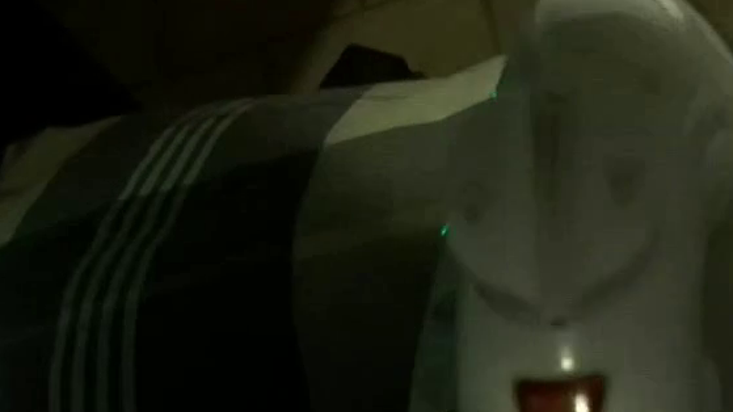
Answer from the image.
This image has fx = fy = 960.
Q1. Estimate depth: the surface at (125, 227).
A1. Estimated at 38.9 cm.

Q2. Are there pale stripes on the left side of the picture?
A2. Yes, several pale stripes run side by side there.

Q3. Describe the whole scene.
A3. The photo is very dark and a little blurry. A large, smooth, pale object with a shiny red part near the bottom fills the right side. To its left is a dark surface with pale stripes and lighter patches, and the background is mostly in shadow.

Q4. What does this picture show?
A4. It shows a dim close view of a smooth pale object with a red part, next to a dark surface with light stripes.

Q5. Is the surface at (4, 267) further back in the scene than the point at pixel (588, 347)?
A5. Yes

Q6. Tell me how far into the scene the surface at (121, 129) sits, measured from the camera.
A6. Somewhere near 51.6 cm.

